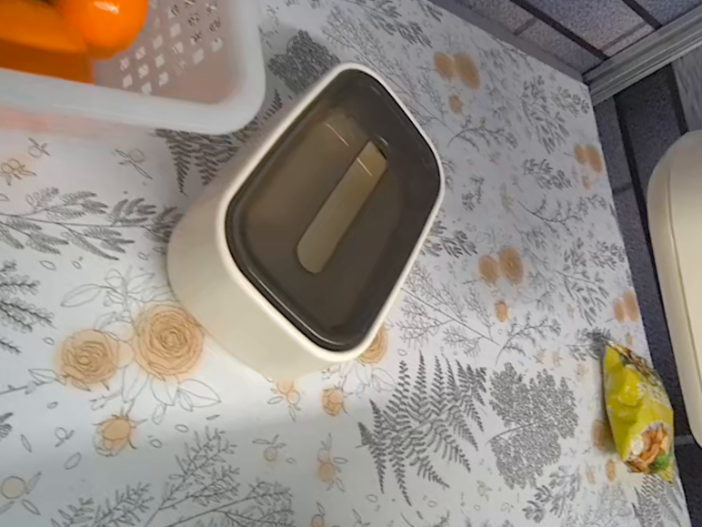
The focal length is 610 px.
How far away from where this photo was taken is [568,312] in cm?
65.5

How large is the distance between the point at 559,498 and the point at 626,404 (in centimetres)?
13.8

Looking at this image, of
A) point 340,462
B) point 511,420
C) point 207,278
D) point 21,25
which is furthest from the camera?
point 511,420

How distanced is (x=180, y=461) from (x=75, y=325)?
0.086m

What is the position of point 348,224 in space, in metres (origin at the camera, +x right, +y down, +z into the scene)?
(0.002, -0.022, 0.394)

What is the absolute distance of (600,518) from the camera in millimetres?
584

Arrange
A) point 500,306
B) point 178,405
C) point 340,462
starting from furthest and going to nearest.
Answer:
point 500,306
point 340,462
point 178,405

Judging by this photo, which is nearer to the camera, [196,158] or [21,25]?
[21,25]

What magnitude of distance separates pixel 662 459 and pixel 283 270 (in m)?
0.515

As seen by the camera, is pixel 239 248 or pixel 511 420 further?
pixel 511 420

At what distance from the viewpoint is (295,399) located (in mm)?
407

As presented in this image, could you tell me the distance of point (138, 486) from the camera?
335mm

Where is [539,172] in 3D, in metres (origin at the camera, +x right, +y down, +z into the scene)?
(0.224, -0.099, 0.696)

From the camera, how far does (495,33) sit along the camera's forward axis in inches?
28.57

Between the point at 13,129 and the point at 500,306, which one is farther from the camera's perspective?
the point at 500,306

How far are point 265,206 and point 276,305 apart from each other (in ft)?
0.177

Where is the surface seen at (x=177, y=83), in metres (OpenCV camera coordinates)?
(-0.087, -0.088, 0.347)

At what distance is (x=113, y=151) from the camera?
14.98 inches

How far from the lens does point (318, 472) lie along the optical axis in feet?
1.317

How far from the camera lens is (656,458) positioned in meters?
0.619

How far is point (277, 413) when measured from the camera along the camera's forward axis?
0.396 m

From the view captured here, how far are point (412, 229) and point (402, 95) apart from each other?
19.0 cm

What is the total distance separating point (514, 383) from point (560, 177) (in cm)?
28.5
